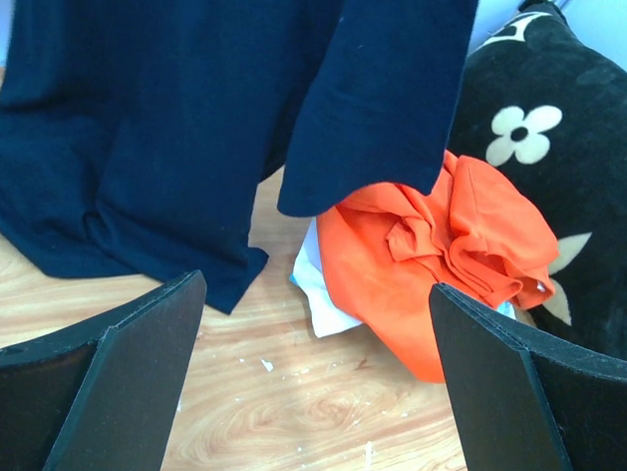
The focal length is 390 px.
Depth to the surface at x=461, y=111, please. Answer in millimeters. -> 678 mm
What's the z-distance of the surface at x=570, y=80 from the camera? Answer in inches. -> 23.1 in
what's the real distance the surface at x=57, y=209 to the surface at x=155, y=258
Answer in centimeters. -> 10.5 cm
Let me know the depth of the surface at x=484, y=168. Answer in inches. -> 19.2 in
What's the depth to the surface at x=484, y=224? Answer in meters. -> 0.411 m
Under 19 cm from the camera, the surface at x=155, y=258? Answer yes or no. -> No
